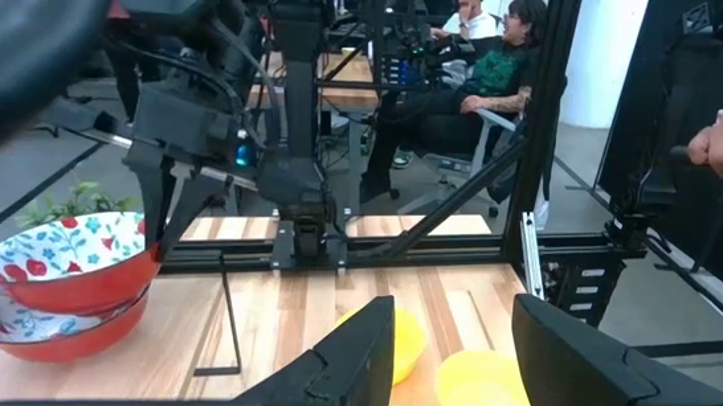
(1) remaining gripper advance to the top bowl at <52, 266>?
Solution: Approx. 23.9 centimetres.
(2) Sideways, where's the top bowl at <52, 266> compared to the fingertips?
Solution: 32.7 centimetres left.
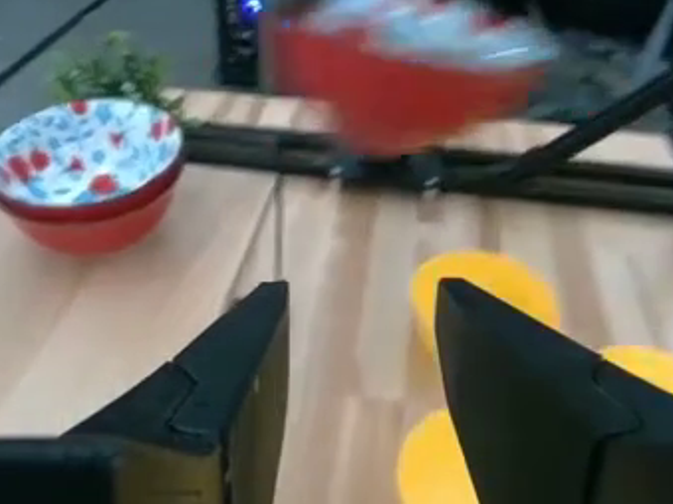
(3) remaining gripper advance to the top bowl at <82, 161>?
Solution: Approx. 32.6 centimetres.
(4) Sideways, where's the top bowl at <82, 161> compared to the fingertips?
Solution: 16.8 centimetres left.
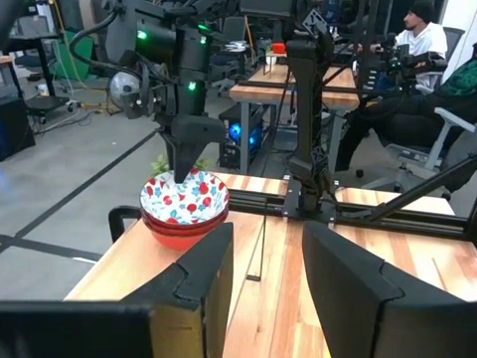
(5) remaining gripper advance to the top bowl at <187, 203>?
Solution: Approx. 34.2 centimetres.
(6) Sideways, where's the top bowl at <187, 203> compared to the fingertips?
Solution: 9.2 centimetres left.
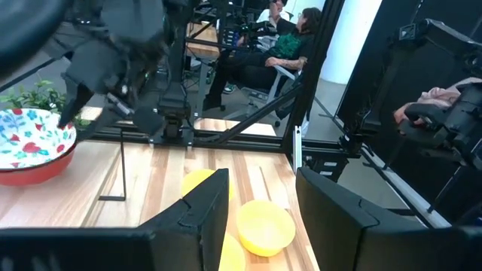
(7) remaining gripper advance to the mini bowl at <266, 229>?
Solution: Approx. 32.5 centimetres.
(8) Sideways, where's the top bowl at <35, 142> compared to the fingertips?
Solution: 32.5 centimetres left.
